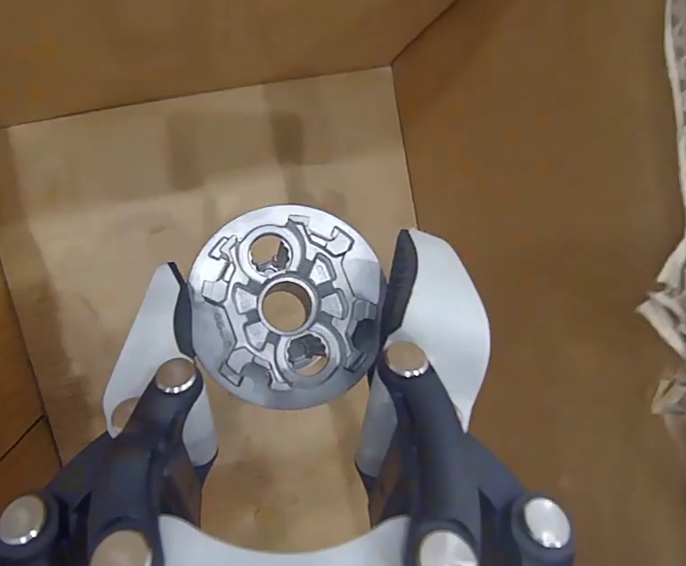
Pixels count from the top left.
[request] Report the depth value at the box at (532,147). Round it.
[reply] 15cm
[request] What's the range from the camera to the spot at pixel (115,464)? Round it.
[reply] 7cm
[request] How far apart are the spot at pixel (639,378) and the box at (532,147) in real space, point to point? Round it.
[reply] 8cm
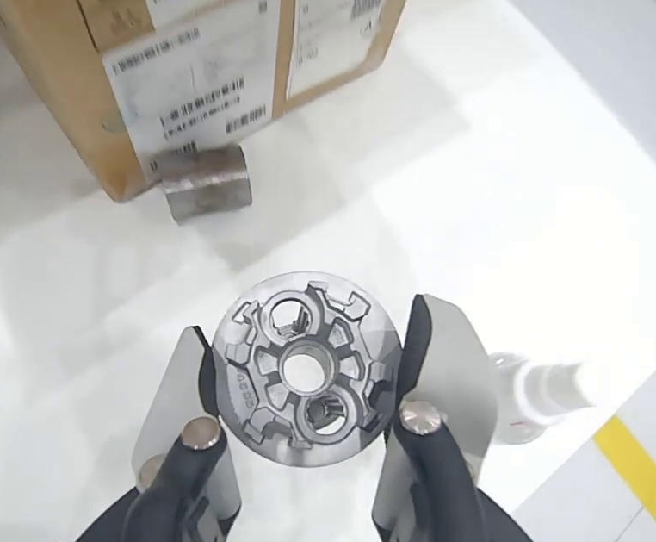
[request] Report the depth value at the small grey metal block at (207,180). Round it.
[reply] 25cm
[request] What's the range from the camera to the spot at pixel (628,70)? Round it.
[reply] 140cm
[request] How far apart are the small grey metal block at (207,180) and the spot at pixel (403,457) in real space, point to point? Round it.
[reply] 21cm
